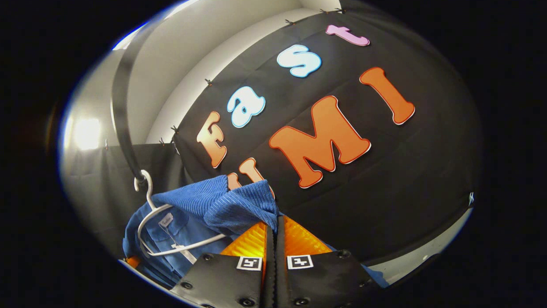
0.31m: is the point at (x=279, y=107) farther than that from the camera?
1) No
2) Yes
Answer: 2
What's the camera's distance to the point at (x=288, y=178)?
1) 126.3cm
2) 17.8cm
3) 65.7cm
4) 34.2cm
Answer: 3
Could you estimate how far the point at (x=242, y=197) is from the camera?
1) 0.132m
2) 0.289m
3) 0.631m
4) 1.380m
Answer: 1
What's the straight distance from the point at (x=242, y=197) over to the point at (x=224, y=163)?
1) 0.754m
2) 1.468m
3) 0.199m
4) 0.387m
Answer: 1
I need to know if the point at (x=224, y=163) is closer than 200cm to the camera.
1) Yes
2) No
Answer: 1
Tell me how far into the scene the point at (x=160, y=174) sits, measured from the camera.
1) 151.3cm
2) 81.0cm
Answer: 2
